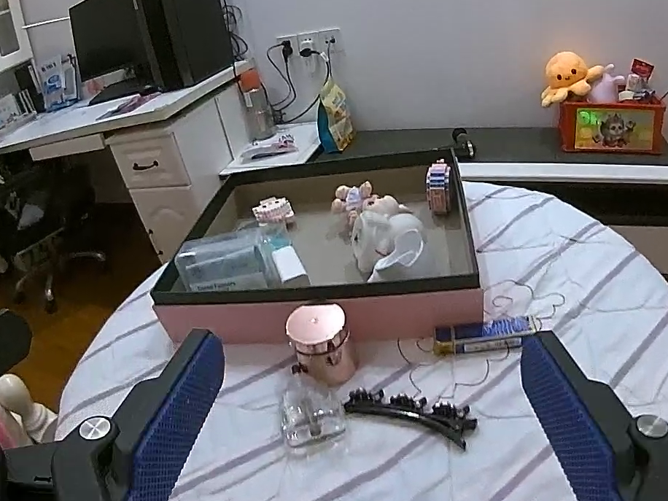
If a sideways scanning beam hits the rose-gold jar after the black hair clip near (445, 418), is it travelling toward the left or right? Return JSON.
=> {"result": "left"}
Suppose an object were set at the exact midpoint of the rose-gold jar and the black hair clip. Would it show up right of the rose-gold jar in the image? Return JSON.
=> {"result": "yes"}
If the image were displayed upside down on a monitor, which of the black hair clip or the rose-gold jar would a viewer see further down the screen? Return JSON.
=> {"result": "the rose-gold jar"}
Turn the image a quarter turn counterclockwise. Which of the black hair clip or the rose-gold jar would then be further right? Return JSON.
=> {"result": "the black hair clip"}
